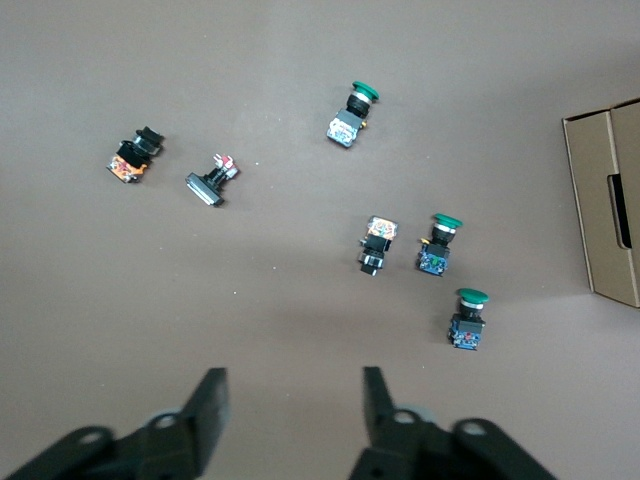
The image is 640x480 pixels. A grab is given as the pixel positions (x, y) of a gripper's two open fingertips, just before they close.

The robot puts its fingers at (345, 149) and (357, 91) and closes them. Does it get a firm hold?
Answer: No

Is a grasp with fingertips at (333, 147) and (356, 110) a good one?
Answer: No

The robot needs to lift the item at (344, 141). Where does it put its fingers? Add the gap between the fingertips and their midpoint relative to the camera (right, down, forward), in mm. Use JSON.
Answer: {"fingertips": [[322, 124], [371, 133]], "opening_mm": 66, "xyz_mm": [32, -147, 505]}

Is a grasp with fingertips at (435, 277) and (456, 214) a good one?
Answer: Yes

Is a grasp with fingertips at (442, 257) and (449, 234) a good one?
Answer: No

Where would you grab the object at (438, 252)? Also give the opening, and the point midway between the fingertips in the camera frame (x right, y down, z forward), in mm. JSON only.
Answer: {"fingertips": [[430, 275], [452, 213]], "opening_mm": 88, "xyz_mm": [160, 4, 521]}

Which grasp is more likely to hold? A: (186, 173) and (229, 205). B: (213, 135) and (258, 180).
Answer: A

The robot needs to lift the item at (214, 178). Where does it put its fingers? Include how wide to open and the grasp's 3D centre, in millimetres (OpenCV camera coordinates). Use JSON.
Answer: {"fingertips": [[206, 165], [229, 189]], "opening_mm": 45, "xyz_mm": [-140, -86, 518]}

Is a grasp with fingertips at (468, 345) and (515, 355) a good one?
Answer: No

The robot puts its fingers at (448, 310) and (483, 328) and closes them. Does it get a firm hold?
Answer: Yes

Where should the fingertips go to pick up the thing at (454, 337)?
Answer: [[435, 333], [490, 304]]

